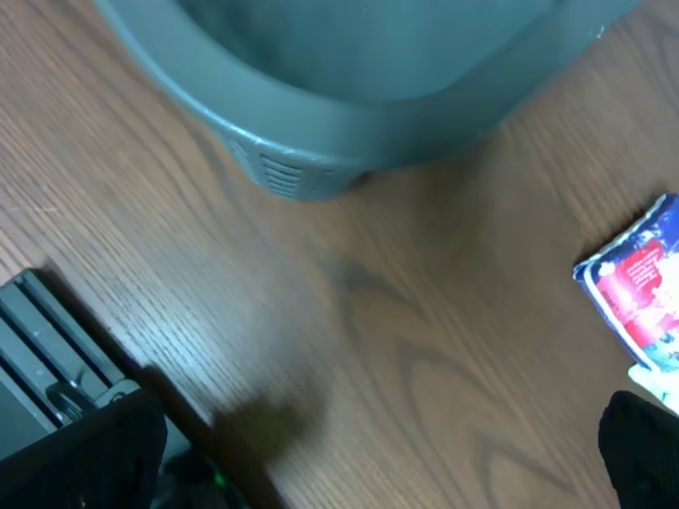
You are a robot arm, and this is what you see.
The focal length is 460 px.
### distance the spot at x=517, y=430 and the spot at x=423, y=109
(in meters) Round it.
about 0.37 m

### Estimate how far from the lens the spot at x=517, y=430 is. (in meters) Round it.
about 0.41 m

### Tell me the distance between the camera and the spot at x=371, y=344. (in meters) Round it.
about 0.40 m

